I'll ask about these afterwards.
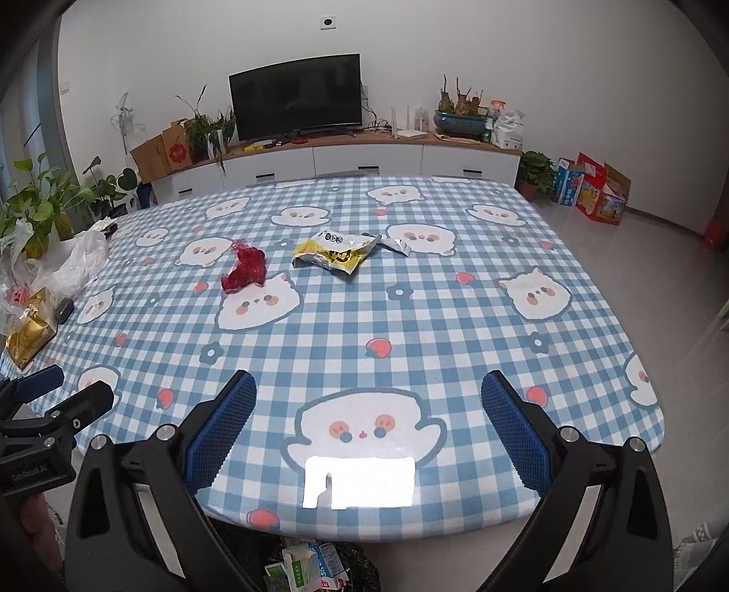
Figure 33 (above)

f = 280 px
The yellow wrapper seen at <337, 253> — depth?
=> 0.331 metres
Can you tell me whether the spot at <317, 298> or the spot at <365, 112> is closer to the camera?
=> The spot at <317, 298>
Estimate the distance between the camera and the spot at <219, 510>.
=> 0.145 metres
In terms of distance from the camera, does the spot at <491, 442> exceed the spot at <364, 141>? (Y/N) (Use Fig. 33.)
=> N
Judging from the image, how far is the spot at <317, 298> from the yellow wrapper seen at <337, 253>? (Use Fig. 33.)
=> 0.061 metres
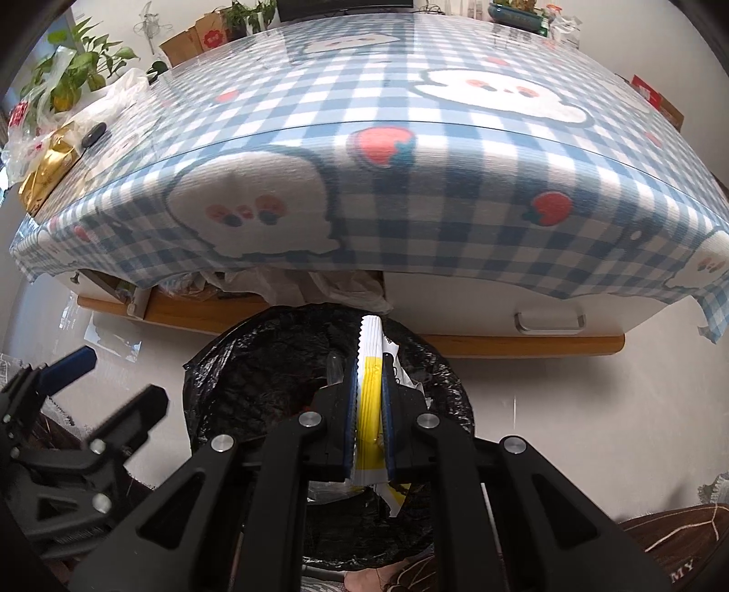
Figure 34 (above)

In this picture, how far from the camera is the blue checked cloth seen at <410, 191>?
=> 0.110 metres
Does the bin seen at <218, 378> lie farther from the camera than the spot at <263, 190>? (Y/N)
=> Y
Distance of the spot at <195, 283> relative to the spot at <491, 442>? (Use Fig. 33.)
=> 0.391 metres
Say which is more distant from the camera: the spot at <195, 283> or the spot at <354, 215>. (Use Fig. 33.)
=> The spot at <354, 215>
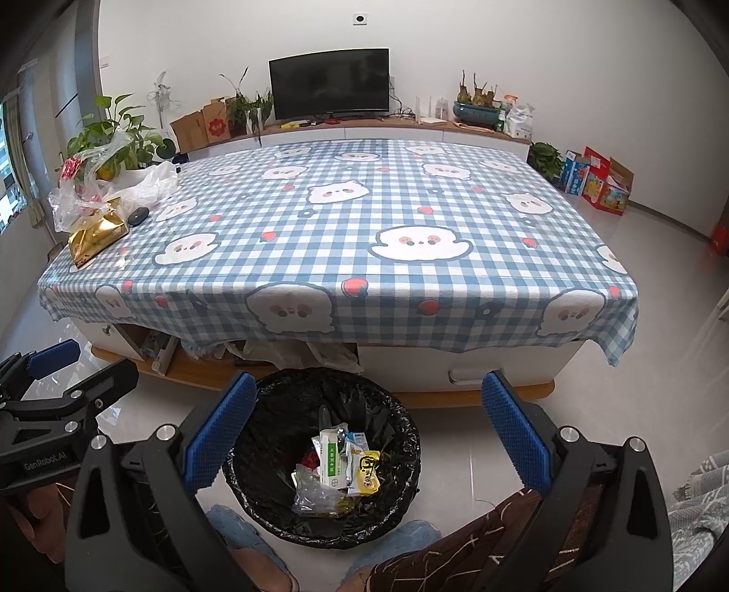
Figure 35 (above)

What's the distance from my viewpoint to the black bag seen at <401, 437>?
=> 0.361 metres
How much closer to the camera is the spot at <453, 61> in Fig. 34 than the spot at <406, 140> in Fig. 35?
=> 0.543 metres
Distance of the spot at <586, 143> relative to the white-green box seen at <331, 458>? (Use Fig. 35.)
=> 2.489 metres
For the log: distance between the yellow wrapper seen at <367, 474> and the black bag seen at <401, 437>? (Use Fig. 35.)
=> 0.148 metres
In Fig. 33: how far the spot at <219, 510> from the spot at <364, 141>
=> 1.472 metres
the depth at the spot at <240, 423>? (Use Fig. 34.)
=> 0.290 metres
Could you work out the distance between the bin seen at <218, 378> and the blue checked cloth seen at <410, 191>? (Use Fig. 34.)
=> 0.262 metres
